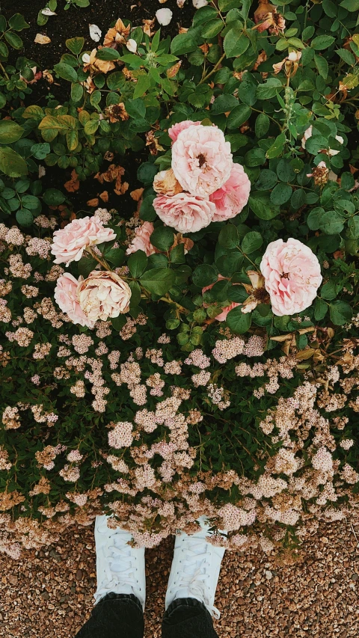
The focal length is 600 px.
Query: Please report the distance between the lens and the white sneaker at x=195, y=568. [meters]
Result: Close to 1.186 meters.
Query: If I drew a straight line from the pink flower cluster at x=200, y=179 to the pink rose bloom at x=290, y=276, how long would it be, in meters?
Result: That's roughly 0.168 meters.
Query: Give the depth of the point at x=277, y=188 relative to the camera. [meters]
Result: It's about 0.894 meters away.
